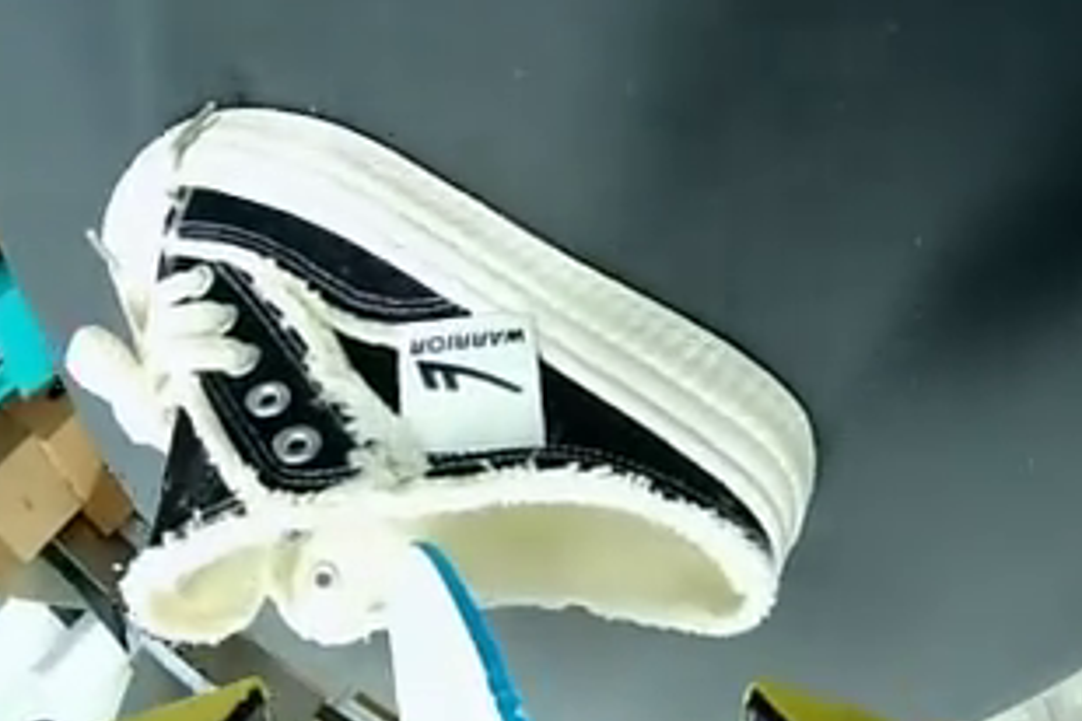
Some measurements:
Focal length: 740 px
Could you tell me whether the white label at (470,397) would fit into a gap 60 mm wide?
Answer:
Yes.
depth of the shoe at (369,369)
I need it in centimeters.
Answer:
18.3 cm.
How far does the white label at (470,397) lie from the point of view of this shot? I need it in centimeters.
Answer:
17.2 cm.
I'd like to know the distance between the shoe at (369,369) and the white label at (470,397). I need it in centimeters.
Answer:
2.9 cm.
